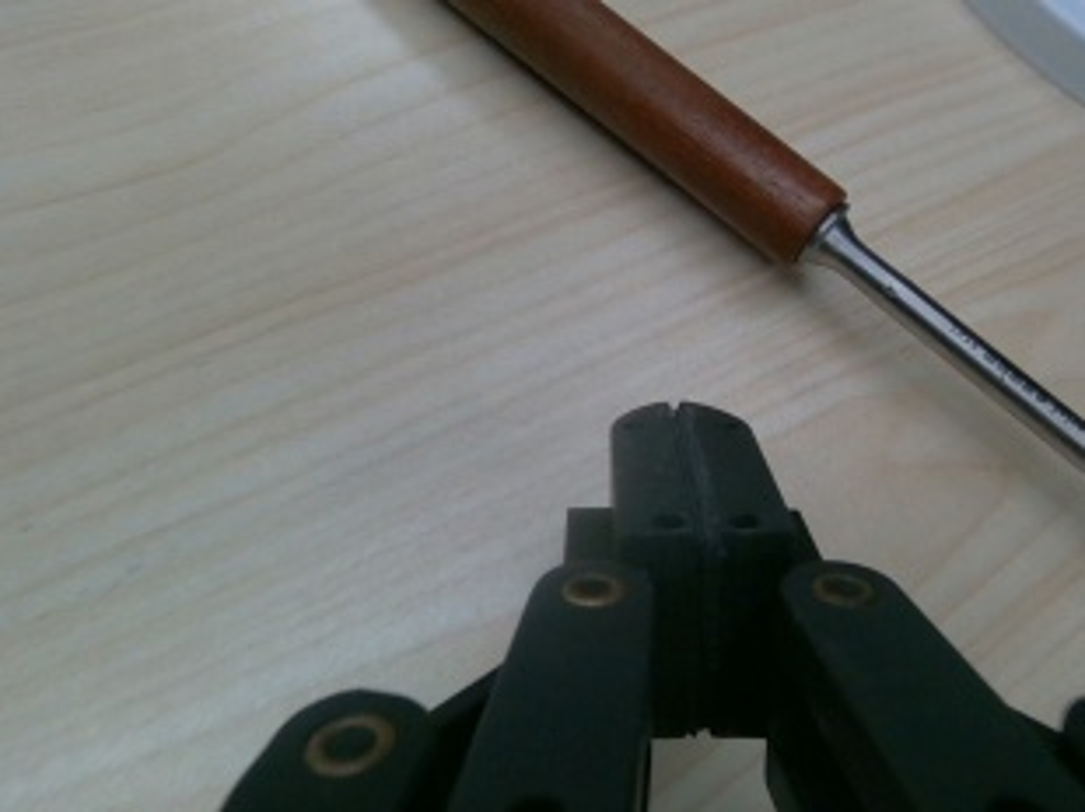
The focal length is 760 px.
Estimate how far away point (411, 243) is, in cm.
13.9
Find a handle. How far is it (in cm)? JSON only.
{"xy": [764, 190], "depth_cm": 13.3}
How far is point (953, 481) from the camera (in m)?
0.135
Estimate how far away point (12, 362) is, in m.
0.122
